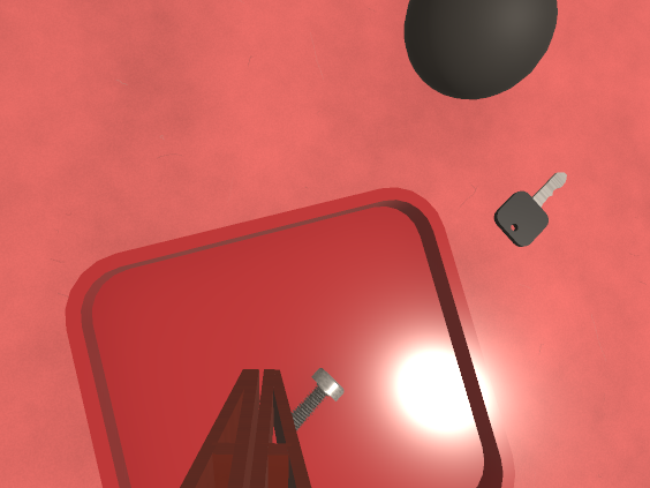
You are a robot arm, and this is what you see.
Prompt: Looking at this photo, is the key located at (x=527, y=212) or the ball located at (x=480, y=25) farther from where the picture was taken?
Response: key

Prompt: Looking at this photo, is the bolt located at (x=317, y=396) or point (x=530, y=190) farther from where the picture was taken?
Response: point (x=530, y=190)

Prompt: Looking at this photo, is point (x=463, y=109) or the tray located at (x=299, y=321) farther from where the picture was taken?
Response: point (x=463, y=109)

Prompt: What distance is there between the tray located at (x=299, y=321) and point (x=530, y=190) (millimetres)? Number only.
Response: 142

